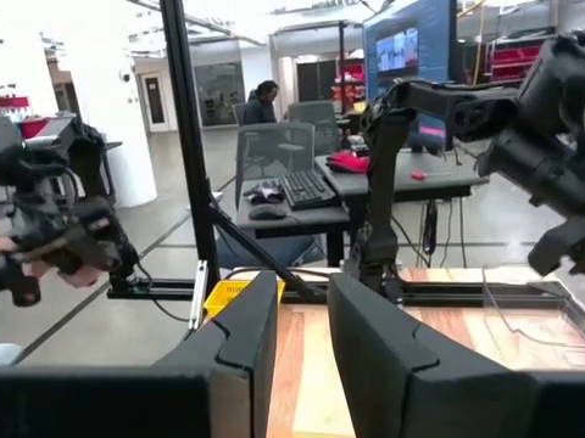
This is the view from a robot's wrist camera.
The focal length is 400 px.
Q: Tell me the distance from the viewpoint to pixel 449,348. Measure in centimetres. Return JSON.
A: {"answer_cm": 6.6}
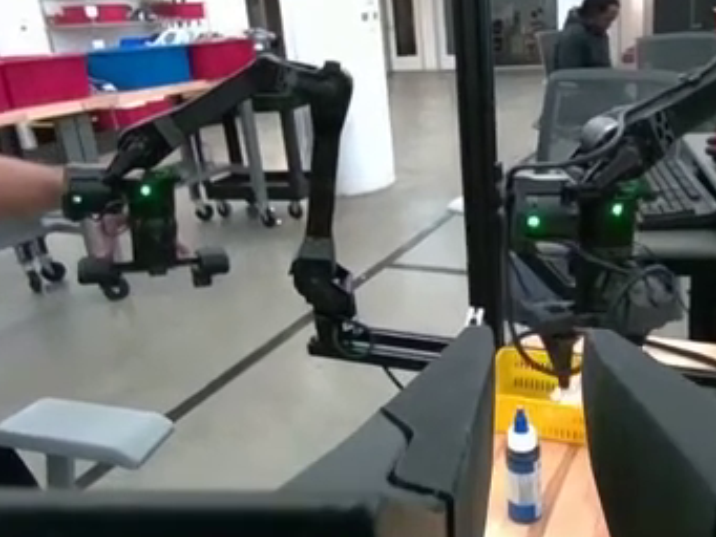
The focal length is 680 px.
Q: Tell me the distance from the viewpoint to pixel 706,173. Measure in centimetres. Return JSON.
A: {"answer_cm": 129.8}
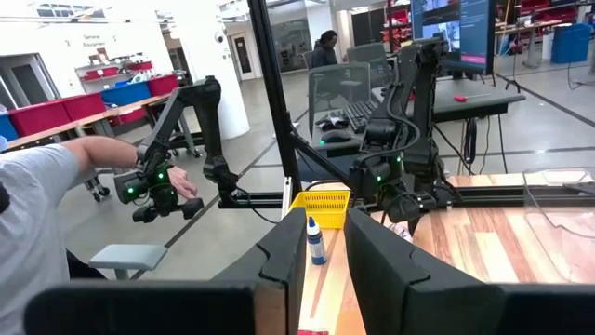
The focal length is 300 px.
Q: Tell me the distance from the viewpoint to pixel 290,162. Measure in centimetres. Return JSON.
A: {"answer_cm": 86.1}
